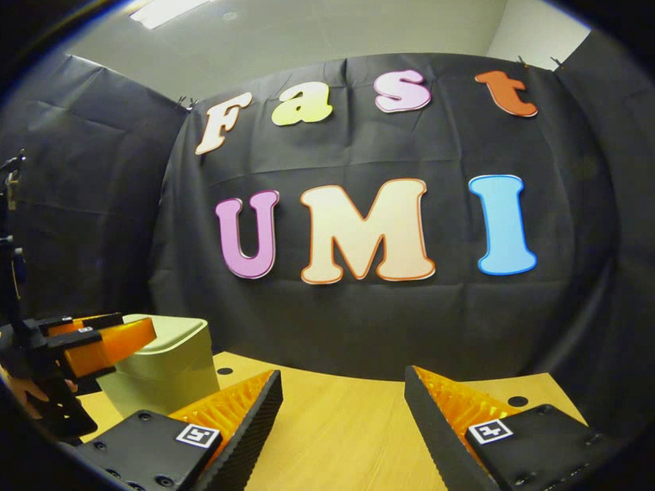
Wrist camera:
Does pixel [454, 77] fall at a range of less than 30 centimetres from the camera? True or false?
False.
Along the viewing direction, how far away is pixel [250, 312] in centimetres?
Around 79.1 centimetres.
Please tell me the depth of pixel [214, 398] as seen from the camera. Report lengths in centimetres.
Around 10.0 centimetres.
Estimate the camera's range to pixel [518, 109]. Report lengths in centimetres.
Around 54.9 centimetres.
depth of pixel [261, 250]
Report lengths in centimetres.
Around 78.7 centimetres.
